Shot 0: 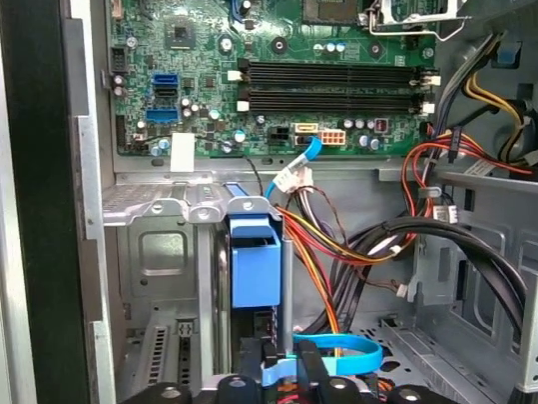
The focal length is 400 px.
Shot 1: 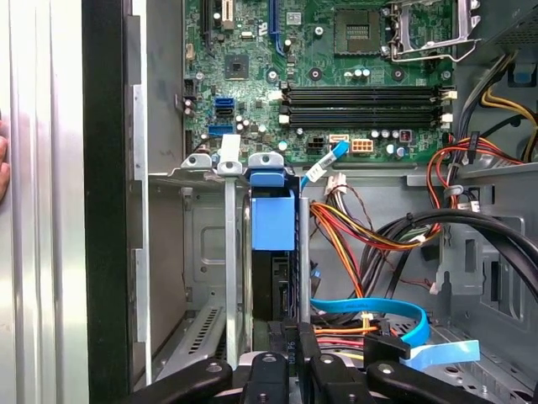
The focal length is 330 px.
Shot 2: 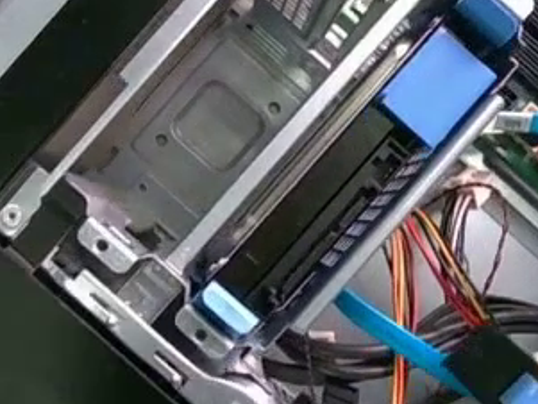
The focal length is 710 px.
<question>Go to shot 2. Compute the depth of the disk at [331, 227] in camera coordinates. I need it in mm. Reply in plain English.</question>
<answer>The camera is 199 millimeters from the disk at [331, 227].</answer>
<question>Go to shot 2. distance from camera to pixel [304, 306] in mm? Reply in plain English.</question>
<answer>204 millimeters, roughly.</answer>
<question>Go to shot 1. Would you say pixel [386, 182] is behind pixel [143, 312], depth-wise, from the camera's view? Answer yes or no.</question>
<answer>Yes</answer>
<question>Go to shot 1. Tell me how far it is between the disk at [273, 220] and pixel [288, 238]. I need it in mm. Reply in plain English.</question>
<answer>~11 millimeters</answer>
